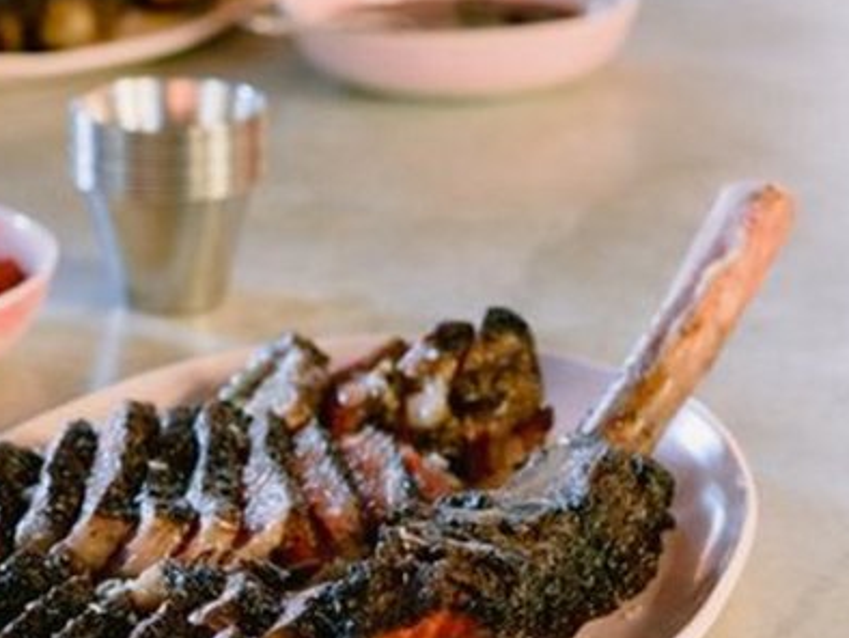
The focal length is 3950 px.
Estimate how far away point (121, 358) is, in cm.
153.6
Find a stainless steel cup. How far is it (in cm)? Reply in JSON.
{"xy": [169, 182], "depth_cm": 154.8}
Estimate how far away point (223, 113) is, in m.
1.590
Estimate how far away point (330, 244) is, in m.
1.668
